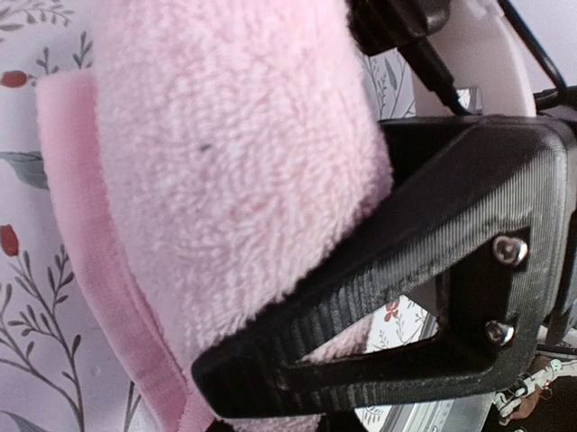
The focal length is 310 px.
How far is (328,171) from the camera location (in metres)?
0.050

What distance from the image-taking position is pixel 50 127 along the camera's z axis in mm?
71

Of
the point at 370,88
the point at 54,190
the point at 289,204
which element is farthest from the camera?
the point at 370,88

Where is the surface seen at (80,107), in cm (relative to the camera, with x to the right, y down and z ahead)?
(-6.3, -3.2, 7.6)

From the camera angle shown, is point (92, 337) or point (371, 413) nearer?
point (92, 337)

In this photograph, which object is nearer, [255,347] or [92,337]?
[255,347]

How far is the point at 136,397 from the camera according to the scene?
0.284ft

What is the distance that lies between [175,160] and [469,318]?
0.071 meters

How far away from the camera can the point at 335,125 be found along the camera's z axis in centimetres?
4.9

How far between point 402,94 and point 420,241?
0.612 feet

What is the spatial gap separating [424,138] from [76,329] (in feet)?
0.395

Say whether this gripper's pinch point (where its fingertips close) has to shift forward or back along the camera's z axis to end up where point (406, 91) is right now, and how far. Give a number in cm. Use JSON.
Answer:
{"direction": "forward", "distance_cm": 10.7}

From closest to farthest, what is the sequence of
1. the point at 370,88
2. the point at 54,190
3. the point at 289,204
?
the point at 289,204
the point at 54,190
the point at 370,88

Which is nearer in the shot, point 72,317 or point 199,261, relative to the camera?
point 199,261

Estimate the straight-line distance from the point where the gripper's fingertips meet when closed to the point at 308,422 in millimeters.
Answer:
36

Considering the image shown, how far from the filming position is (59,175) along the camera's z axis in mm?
73

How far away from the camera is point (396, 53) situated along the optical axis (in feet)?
0.644

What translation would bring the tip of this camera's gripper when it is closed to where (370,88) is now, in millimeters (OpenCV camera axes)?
(51, -126, 78)

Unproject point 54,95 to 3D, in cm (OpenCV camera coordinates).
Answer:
(-7.0, -3.5, 7.1)

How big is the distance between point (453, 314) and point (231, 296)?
54 mm

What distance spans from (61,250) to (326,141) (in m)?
0.082

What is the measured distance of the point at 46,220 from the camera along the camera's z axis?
0.238 ft

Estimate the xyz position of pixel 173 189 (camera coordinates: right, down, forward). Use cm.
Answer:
(-1.8, -0.4, 4.8)

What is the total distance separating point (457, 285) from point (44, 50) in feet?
0.446

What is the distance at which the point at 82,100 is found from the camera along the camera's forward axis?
0.076 m

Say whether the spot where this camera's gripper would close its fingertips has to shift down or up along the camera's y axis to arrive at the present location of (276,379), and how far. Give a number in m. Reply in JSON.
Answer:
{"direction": "up", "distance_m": 0.021}

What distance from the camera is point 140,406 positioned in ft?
0.285
